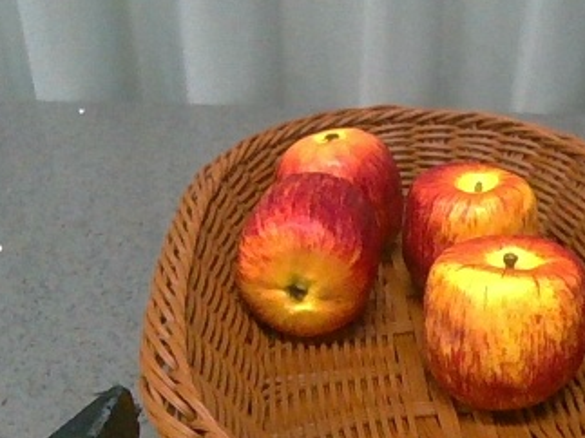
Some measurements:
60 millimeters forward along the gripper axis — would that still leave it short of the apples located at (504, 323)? yep
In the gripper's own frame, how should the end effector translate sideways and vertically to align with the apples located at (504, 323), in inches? It's 1.7 inches right and 3.4 inches down.
